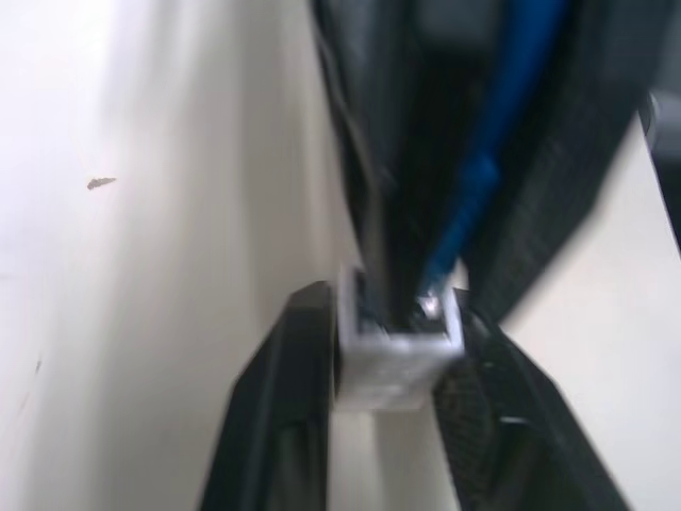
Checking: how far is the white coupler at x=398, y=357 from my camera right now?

~7.3 cm

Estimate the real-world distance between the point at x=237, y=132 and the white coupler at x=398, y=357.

~8.7 cm

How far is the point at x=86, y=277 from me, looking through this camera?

~10.4 cm

